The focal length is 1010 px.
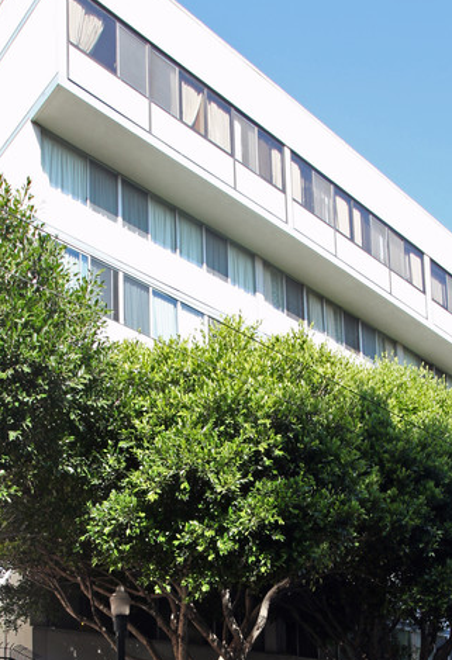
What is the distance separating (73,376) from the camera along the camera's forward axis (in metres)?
14.0

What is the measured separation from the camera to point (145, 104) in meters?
24.8

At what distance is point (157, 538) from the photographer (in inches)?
600

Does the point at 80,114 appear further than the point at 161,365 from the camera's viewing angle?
Yes

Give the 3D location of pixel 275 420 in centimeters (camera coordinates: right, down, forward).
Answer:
(80, 147, 1646)

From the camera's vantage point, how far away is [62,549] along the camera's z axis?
17.0 metres

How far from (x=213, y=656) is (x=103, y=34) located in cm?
1544

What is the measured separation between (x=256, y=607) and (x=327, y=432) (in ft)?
15.0

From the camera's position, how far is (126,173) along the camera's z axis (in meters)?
25.5

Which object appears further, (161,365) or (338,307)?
(338,307)

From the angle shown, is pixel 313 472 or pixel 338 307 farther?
pixel 338 307

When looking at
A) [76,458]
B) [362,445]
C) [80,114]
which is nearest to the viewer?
[76,458]

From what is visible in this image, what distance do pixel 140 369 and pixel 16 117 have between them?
32.9 ft

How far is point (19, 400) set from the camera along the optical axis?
1312 centimetres

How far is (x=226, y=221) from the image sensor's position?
27794 millimetres

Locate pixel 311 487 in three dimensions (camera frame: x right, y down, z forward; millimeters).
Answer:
(1361, 2496, 15905)

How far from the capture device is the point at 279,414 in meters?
16.4

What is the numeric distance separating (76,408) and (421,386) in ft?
32.2

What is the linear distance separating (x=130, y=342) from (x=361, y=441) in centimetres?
442

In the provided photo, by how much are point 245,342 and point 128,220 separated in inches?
341

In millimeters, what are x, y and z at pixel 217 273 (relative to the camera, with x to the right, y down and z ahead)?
(-231, -1500, 27773)

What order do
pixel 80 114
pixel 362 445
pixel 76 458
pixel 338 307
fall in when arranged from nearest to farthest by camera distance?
pixel 76 458 < pixel 362 445 < pixel 80 114 < pixel 338 307

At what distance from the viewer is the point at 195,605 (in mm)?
20408
